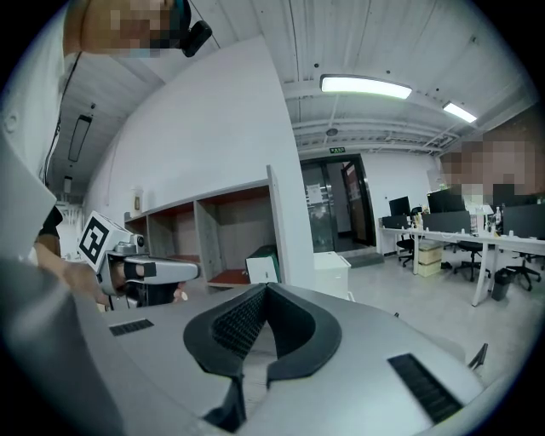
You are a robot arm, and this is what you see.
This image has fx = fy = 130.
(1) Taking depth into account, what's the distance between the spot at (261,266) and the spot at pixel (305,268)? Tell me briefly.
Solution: Roughly 0.20 metres.
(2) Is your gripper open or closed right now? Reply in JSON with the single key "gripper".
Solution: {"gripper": "closed"}
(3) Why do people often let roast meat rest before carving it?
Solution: Resting helps the meat hold on to its juices when it's cut.
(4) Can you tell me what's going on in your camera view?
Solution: I see an office with desks and monitors on the right, open shelving in the middle, and someone close by on the left.
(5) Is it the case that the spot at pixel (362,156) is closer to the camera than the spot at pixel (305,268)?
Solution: no
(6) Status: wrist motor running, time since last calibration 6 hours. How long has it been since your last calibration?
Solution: It has been 6 hours since my last calibration.
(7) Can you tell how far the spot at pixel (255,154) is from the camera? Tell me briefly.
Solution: Roughly 0.48 metres.
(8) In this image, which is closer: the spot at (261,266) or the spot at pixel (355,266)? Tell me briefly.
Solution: Closer: the spot at (261,266)
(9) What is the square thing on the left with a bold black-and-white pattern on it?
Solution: It's a visual marker, like the printed tags used for tracking.
